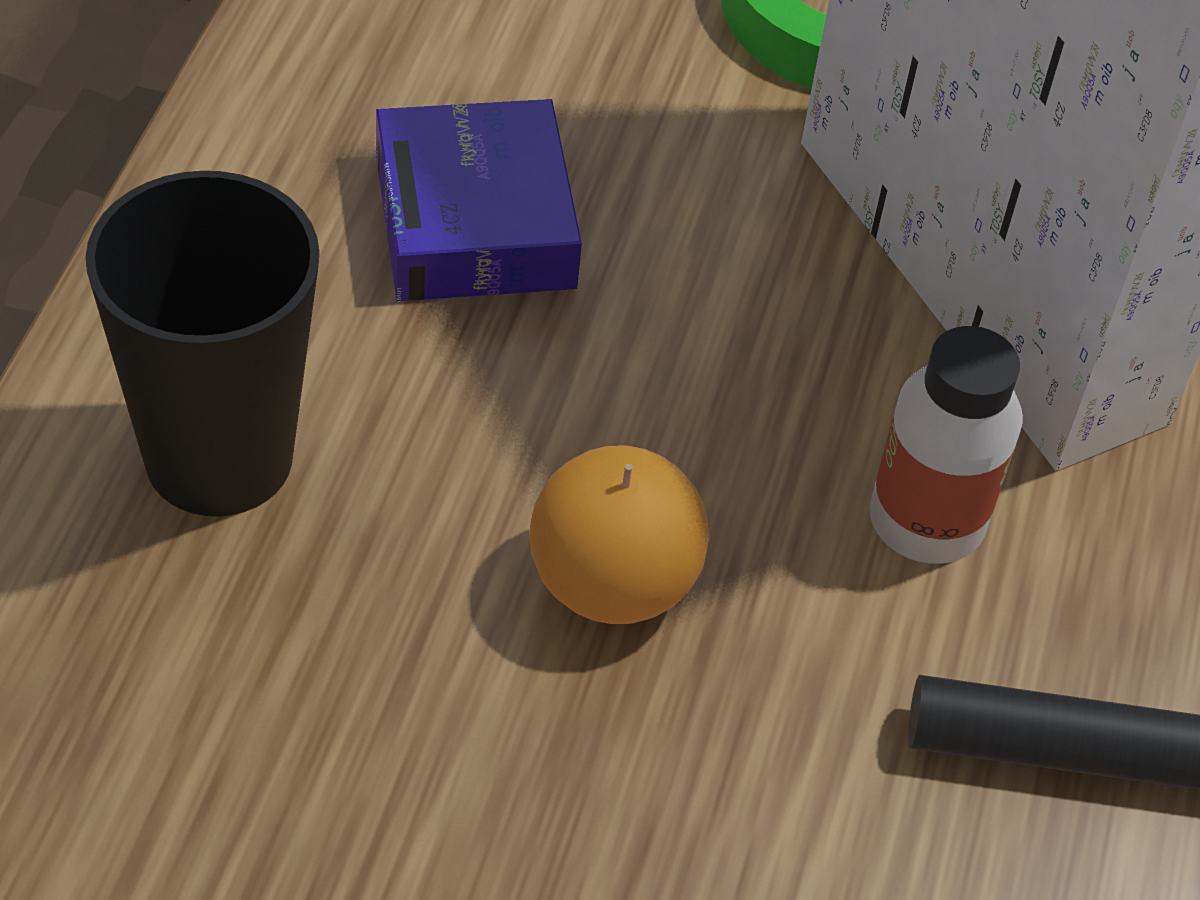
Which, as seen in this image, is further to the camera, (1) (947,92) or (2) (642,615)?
(1) (947,92)

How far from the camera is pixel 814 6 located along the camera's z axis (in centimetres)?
105.7

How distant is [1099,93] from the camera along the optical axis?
80.4 cm

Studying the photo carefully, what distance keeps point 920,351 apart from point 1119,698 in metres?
0.16

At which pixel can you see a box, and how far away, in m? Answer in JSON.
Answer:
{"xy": [476, 200], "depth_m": 0.936}

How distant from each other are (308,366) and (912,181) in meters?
0.24

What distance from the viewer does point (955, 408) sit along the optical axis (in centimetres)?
82.4

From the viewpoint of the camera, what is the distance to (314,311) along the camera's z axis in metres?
0.93

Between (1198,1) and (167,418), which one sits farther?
(167,418)

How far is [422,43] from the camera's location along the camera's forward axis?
3.364ft

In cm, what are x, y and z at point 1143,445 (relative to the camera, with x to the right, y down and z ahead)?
(20.3, -0.2, 92.2)

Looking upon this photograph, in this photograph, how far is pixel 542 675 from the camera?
84.1 cm

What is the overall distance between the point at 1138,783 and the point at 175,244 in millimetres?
373

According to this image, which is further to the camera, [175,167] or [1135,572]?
[175,167]

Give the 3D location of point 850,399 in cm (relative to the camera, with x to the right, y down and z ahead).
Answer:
(9.4, -1.9, 92.5)

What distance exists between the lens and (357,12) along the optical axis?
1.03 m

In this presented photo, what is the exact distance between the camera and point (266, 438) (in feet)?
2.76
